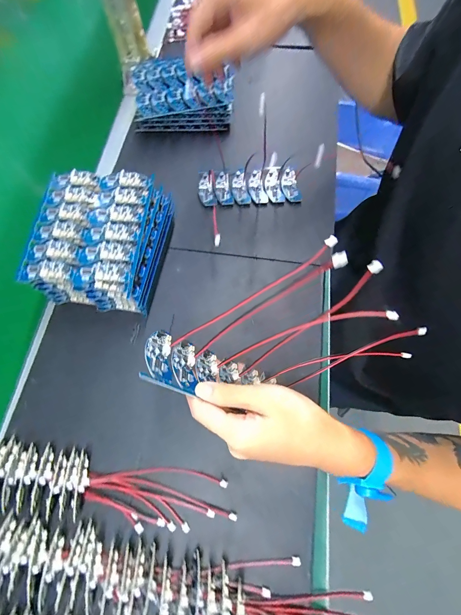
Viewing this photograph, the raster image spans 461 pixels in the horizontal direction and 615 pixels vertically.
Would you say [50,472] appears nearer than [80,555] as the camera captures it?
No

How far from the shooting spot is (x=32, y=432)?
333 mm

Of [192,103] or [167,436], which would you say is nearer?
[167,436]

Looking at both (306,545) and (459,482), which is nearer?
(459,482)

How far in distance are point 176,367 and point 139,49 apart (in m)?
0.586

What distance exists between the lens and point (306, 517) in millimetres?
301

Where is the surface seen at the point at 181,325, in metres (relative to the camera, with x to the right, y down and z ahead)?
(-0.067, 0.025, 0.389)

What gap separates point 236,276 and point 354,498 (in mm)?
279

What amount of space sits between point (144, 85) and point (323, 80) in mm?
371

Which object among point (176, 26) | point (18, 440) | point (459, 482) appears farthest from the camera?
point (176, 26)

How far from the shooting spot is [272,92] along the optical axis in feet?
1.920

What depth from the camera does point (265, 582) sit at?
279 mm

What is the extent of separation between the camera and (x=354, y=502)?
23.6 cm

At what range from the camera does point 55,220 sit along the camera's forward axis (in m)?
0.349

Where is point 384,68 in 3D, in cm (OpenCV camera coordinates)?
(17.9, -27.7, 32.8)

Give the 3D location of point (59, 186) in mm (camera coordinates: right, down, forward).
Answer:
(-220, -155, 364)

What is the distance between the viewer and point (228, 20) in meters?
0.268

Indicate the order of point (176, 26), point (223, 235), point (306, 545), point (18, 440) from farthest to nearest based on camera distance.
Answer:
1. point (176, 26)
2. point (223, 235)
3. point (18, 440)
4. point (306, 545)

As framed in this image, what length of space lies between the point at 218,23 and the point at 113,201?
0.692 ft

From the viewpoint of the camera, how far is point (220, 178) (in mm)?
449

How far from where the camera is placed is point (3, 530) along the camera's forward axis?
29.1cm

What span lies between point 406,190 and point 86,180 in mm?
381

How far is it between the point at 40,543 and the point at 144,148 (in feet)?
1.830
